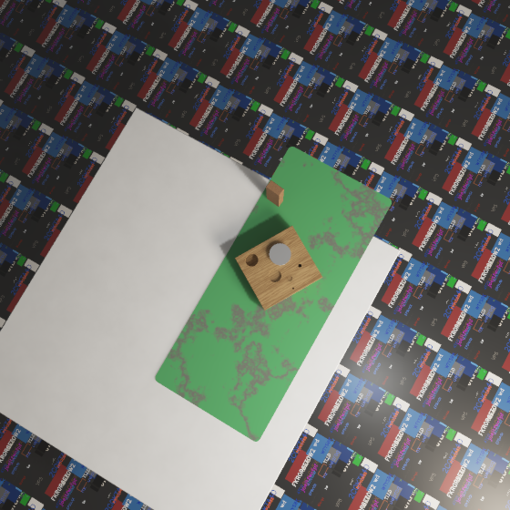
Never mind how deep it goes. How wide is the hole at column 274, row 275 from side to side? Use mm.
27
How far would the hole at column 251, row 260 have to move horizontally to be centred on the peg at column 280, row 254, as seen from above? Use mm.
62
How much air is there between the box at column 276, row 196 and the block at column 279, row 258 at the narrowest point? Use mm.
56
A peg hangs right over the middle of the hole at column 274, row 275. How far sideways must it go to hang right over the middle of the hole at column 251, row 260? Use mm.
60
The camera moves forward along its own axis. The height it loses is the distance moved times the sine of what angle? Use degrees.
83
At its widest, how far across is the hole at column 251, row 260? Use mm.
28
